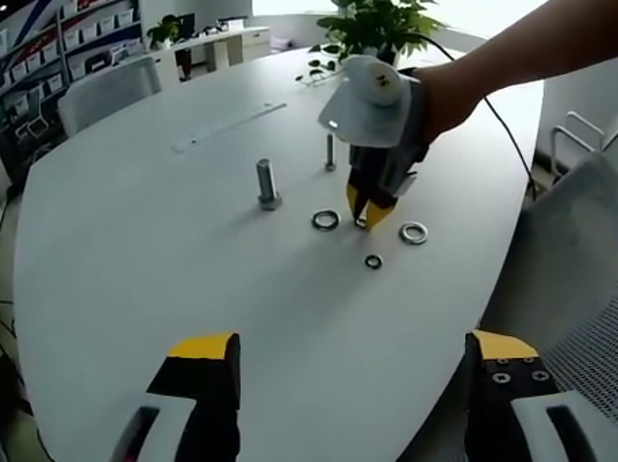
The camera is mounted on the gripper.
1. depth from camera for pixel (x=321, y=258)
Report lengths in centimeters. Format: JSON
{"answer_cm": 31.6}
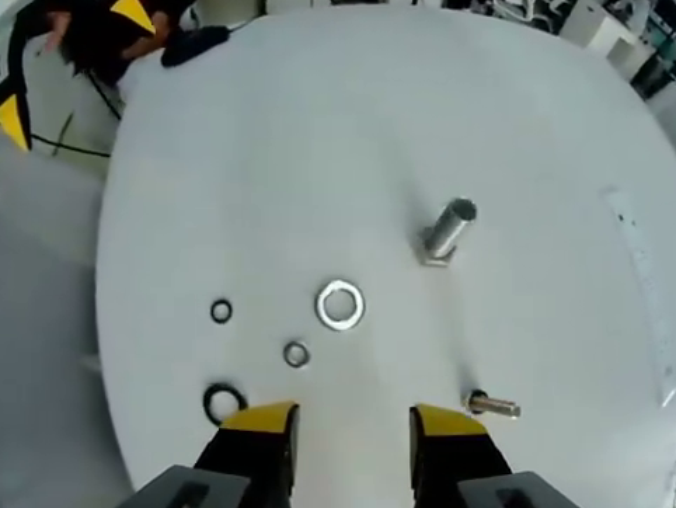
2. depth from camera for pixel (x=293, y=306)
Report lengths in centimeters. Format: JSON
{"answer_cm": 20.5}
